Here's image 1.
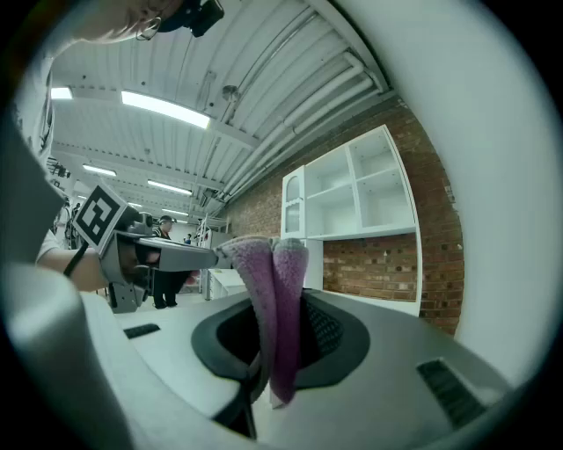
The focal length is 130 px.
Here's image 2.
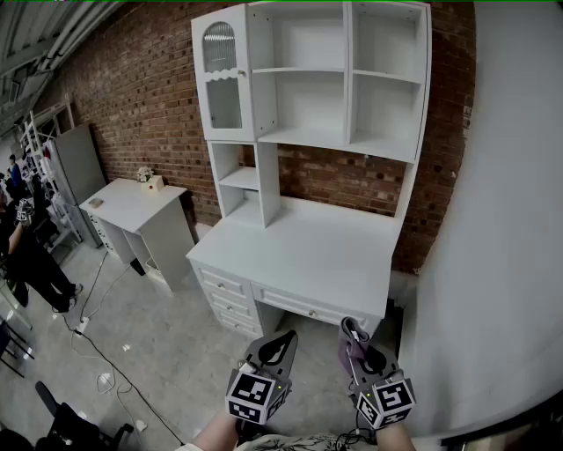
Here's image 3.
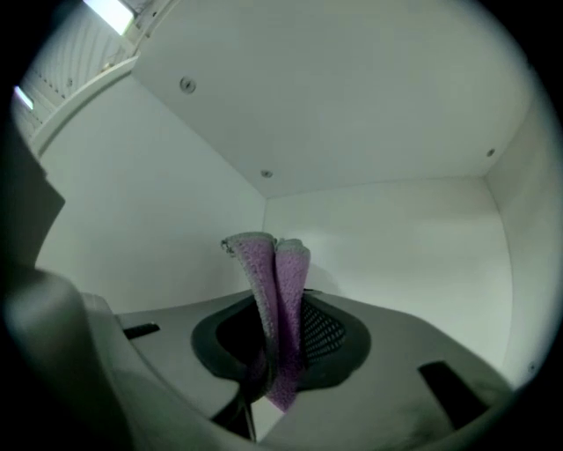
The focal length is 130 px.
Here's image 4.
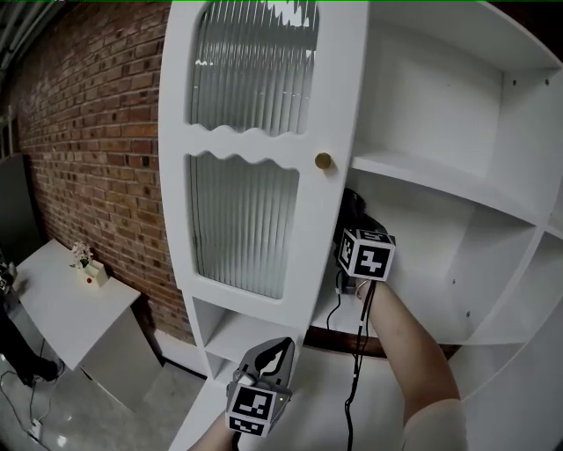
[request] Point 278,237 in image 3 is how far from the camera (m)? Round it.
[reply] The camera is 0.2 m from point 278,237 in image 3.
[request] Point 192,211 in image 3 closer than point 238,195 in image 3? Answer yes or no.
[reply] yes
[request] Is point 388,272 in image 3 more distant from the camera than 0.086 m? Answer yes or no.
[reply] yes
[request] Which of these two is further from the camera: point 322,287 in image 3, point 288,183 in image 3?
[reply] Looks like point 288,183 in image 3.
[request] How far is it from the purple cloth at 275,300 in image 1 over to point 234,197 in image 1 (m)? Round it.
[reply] That's roughly 3.8 m.
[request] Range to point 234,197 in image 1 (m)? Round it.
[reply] I'd estimate 3.6 m.
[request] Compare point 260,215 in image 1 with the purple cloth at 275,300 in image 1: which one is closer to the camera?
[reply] The purple cloth at 275,300 in image 1 is closer.
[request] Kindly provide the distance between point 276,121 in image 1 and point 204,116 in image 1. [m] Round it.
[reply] My estimate is 1.0 m.
